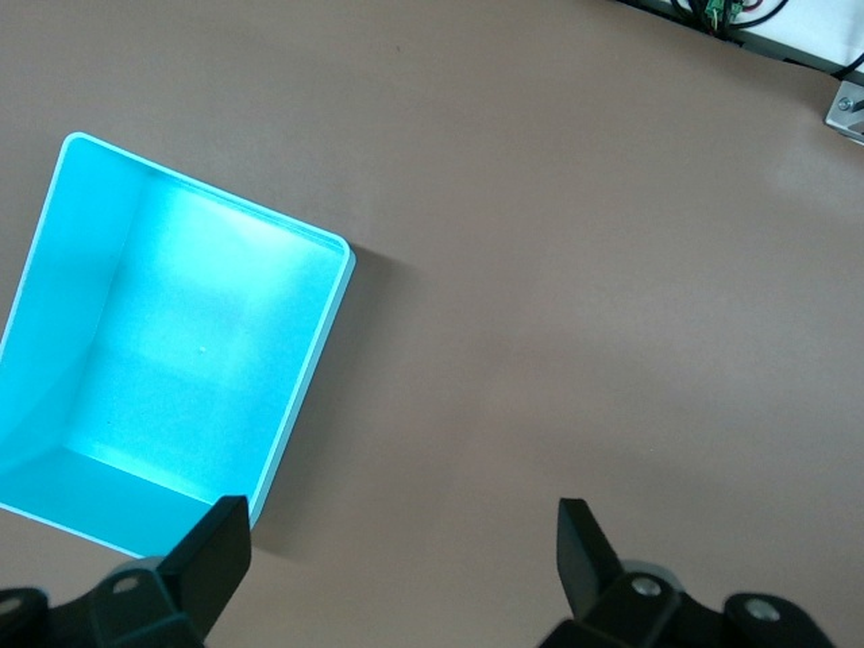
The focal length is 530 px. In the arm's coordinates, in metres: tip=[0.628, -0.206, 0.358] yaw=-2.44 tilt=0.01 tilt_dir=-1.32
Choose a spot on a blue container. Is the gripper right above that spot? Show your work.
Blue container: at (176, 307)
Going straight down, the gripper lands at: (425, 363)
Gap right in the picture ~ -0.248 m
Gap up in the picture ~ 0.061 m
Picture right, in the arm's axes = (cos(yaw), sin(yaw)) = (cos(-2.44), sin(-2.44)) = (-0.764, -0.645)
Picture up, in the arm's axes = (-sin(yaw), cos(yaw)) = (0.645, -0.764)
Move = gap right * picture right + gap up * picture up = -0.248 * (-0.764, -0.645) + 0.061 * (0.645, -0.764) = (0.229, 0.113) m
New position = tip + move = (0.628, -0.206) + (0.229, 0.113) = (0.857, -0.093) m
Length of the move = sqrt(0.229**2 + 0.113**2) = 0.255 m
Lined up (within 0.02 m)? 0.255 >= 0.02, so no
